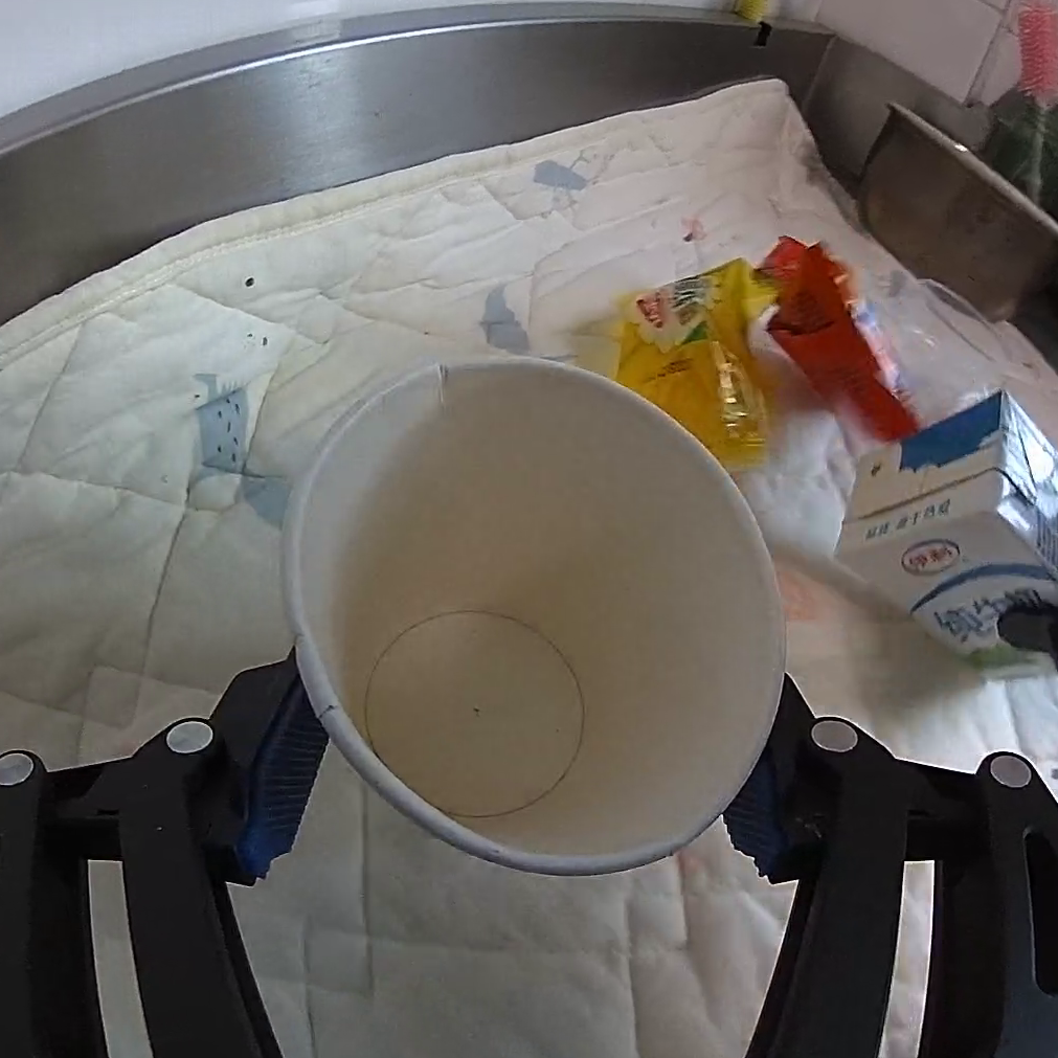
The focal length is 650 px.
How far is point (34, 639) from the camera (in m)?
0.140
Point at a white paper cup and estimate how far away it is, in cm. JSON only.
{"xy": [533, 597], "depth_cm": 12.9}
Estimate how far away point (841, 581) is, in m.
0.211
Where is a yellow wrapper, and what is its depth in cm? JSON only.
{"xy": [683, 351], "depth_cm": 19.3}
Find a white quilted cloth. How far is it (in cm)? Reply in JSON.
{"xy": [32, 544], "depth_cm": 15.3}
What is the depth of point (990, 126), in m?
0.425
